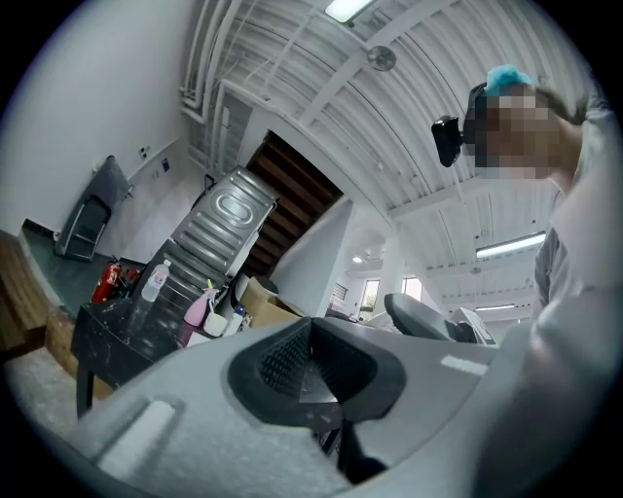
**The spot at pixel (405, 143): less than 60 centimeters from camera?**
Nope

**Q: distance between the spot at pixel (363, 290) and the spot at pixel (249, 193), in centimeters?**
378.5 centimeters

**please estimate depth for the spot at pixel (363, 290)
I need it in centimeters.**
390.9 centimeters

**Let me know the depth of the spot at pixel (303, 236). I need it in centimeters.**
243.1 centimeters

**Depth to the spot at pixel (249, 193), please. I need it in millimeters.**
1168 millimeters

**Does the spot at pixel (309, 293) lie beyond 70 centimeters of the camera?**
Yep

